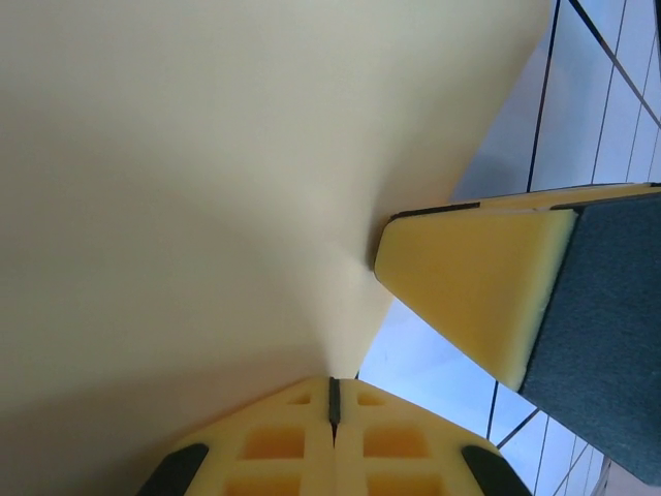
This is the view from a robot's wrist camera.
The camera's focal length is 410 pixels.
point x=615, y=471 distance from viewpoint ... 54.9cm
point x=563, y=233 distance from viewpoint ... 7.1cm
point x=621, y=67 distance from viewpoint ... 23.8cm
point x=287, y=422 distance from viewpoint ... 7.2cm
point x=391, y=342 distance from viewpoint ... 11.3cm
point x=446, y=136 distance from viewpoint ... 11.5cm
